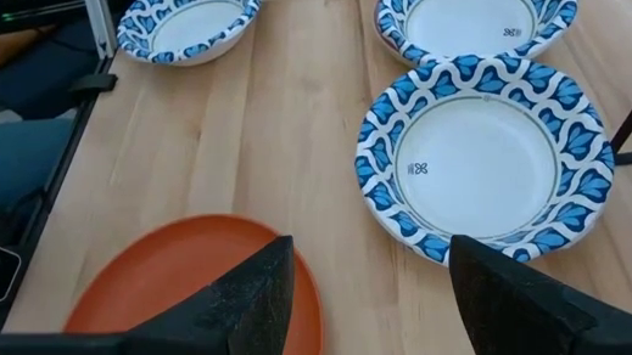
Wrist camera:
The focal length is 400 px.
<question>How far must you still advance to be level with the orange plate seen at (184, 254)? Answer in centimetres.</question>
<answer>18.8</answer>
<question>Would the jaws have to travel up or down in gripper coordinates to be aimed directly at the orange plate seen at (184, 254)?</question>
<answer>down</answer>
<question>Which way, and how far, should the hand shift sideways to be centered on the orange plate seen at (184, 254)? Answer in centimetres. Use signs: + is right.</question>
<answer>-13.9</answer>
